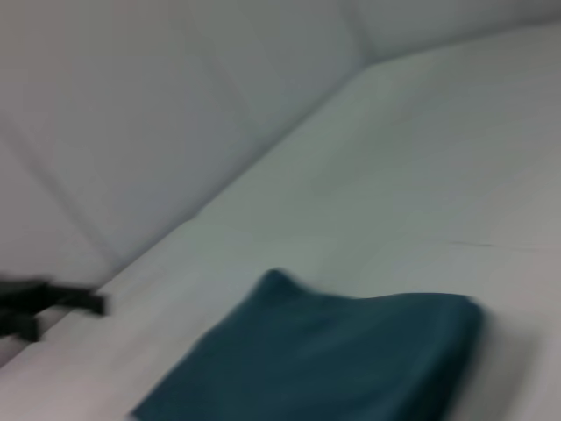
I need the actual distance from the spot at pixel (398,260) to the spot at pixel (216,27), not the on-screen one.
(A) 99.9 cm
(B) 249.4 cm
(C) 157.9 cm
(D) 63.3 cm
(D)
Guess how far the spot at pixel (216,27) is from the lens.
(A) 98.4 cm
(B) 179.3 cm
(A)
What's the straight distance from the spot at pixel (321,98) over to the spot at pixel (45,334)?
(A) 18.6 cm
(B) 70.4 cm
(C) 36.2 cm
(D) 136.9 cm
(B)
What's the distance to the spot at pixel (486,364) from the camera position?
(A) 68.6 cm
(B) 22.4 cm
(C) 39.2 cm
(C)
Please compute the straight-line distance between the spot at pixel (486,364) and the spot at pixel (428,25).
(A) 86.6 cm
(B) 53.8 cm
(A)
